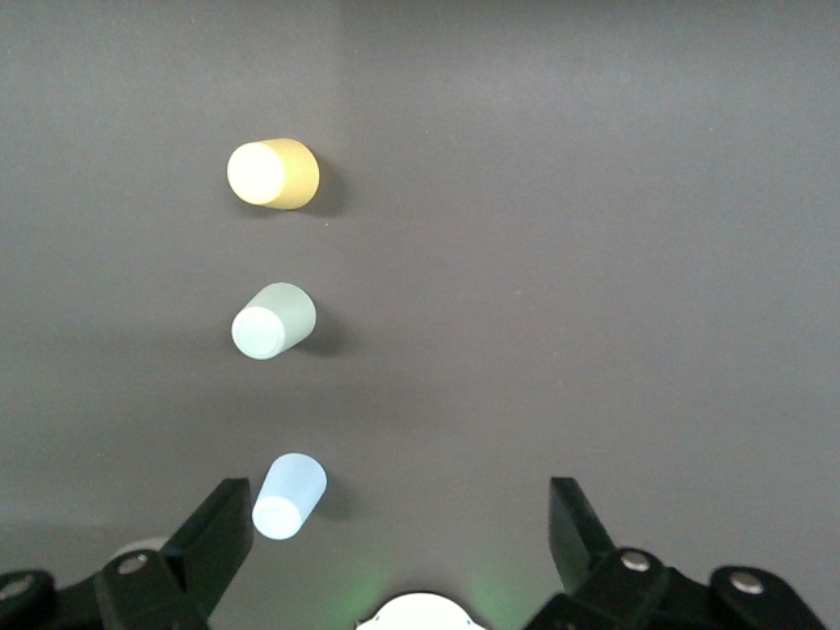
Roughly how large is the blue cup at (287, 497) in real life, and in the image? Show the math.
Real size: about 10.7 cm
Edge pixels: (268, 536), (309, 455)
Size in pixels = sqrt((309 - 268)^2 + (536 - 455)^2) = 91 px
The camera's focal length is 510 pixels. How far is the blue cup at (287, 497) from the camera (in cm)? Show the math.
Depth = focal length * real size / size in pixels = 510 * 10.7 / 91 = 60.0 cm
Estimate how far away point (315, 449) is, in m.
0.65
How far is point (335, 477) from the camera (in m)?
0.66
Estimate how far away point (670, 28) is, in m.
0.51
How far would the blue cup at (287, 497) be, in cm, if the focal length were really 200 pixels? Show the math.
Depth = focal length * real size / size in pixels = 200 * 10.7 / 91 = 23.5 cm
